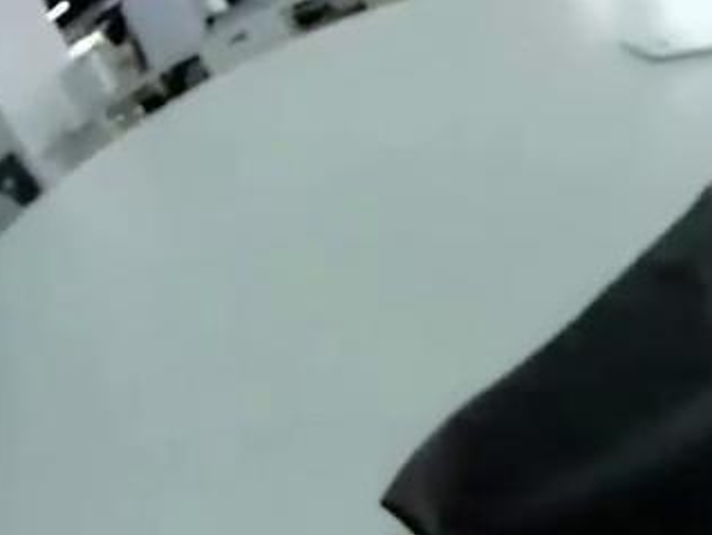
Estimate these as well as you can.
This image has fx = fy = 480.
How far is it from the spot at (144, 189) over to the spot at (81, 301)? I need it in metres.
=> 0.174 metres.
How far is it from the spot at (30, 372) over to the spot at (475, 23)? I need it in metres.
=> 0.560 metres.
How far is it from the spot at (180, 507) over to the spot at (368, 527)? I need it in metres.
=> 0.083 metres.
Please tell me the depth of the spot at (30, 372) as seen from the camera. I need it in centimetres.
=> 31.2 centimetres.
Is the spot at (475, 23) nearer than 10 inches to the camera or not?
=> No.
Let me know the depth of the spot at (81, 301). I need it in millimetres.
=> 349 millimetres.
